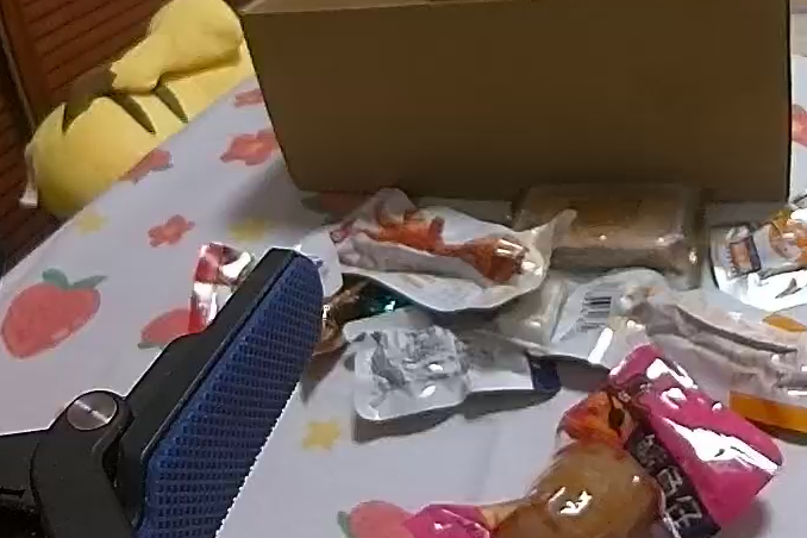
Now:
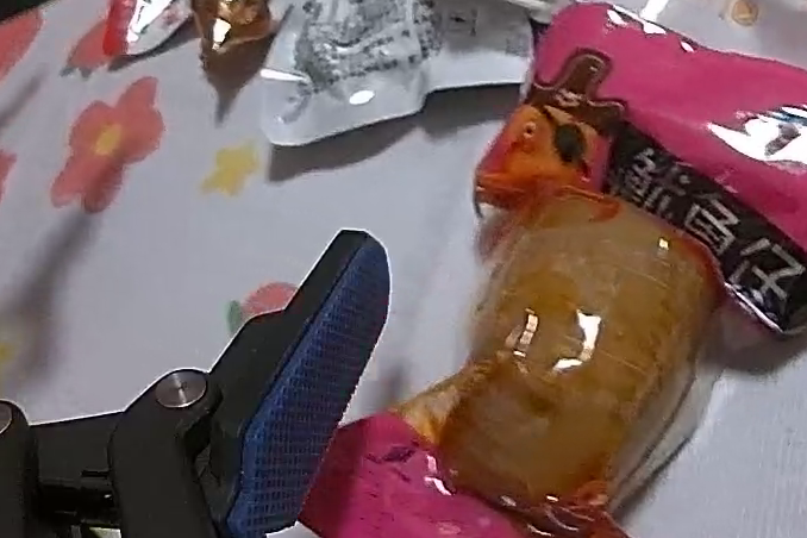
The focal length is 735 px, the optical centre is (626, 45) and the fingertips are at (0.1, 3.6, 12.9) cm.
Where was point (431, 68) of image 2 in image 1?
[468, 379]
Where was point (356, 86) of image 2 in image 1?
[421, 387]
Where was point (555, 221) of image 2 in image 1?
[593, 452]
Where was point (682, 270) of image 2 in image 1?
[642, 494]
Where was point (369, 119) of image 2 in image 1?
[429, 407]
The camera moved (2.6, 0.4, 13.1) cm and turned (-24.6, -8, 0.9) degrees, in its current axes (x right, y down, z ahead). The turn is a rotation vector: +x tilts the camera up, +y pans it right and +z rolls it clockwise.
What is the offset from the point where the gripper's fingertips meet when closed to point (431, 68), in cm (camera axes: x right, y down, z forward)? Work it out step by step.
Match in image 1: (468, 379)
Lens distortion: too large to triangulate
Depth ≈ 17.0 cm
Right of the camera = (x - centre x) × depth / focal length = (431 - 626) × 17.0 / 735 = -4.5 cm
Down from the camera = (y - centre y) × depth / focal length = (68 - 45) × 17.0 / 735 = 0.5 cm
Offset = (right, down, depth) - fingertips = (-4.5, 0.5, 17.0) - (0.1, 3.6, 12.9) = (-4.6, -3.1, 4.1) cm
Would closing now pinch that exact spot? no
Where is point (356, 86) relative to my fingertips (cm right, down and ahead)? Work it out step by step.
Match in image 1: (421, 387)
Lens distortion: too large to triangulate
Depth ≈ 17.0 cm
Right of the camera ≈ -6.6 cm
Down from the camera ≈ 1.0 cm
Offset = (right, down, depth) - fingertips = (-6.6, 1.0, 17.0) - (0.1, 3.6, 12.9) = (-6.7, -2.6, 4.1) cm
Would closing now pinch that exact spot? no
